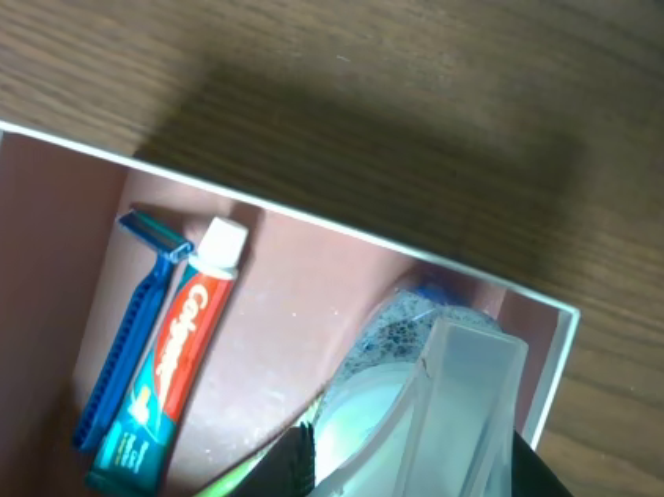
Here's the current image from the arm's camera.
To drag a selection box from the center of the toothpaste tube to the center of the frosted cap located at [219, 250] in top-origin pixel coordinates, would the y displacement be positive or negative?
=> Negative.
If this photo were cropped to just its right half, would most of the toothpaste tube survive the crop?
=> No.
